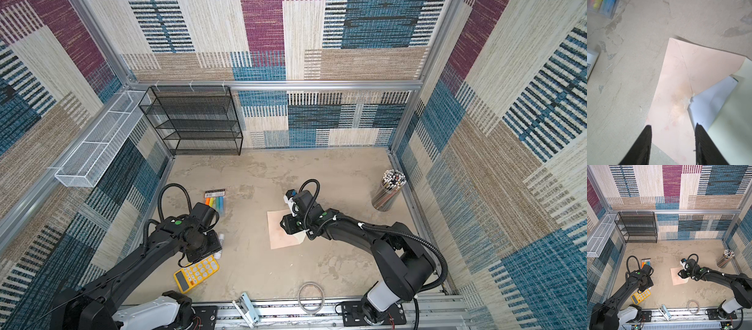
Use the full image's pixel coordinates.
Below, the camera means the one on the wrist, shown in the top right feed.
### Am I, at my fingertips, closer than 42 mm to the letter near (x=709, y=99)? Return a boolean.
false

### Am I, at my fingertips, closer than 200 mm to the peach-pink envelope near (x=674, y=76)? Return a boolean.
true

